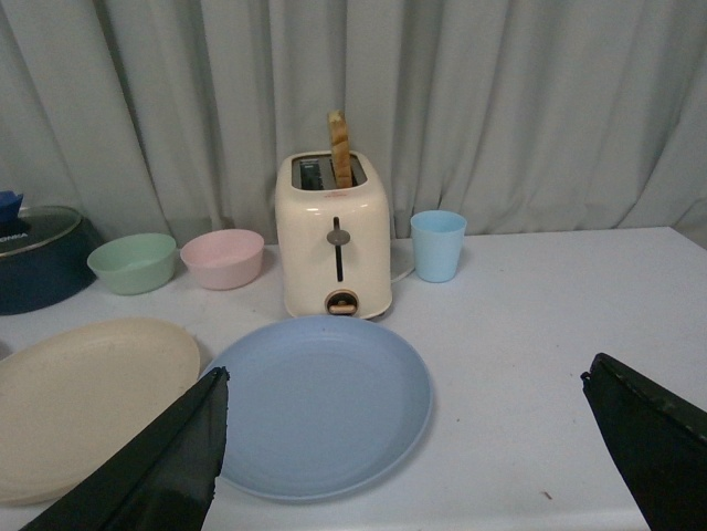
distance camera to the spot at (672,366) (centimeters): 46.7
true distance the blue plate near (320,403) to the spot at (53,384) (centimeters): 28.9
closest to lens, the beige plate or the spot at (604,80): beige plate
